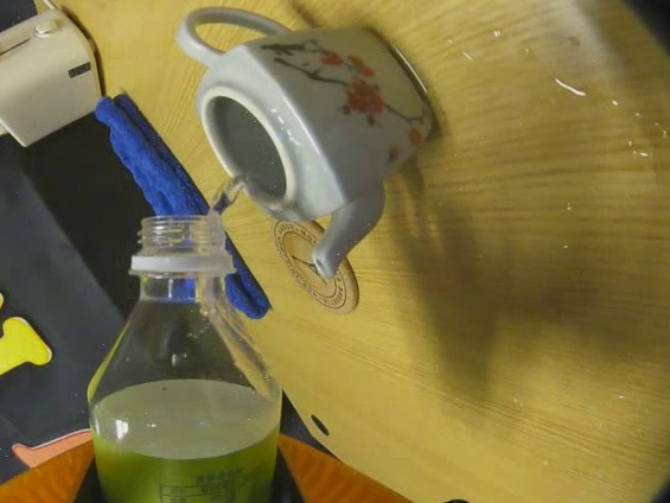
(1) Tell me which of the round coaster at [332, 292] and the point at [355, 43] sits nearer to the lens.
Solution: point at [355, 43]
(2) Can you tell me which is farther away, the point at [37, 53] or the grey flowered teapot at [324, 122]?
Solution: point at [37, 53]
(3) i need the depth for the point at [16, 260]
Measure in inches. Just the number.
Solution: 17.1
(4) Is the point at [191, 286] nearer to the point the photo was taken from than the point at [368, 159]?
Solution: yes
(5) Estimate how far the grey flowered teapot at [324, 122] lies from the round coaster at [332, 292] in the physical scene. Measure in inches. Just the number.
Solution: 8.9
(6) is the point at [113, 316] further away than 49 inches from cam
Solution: no
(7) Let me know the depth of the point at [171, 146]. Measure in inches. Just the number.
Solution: 15.4
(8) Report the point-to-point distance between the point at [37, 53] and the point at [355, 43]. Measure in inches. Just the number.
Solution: 15.9
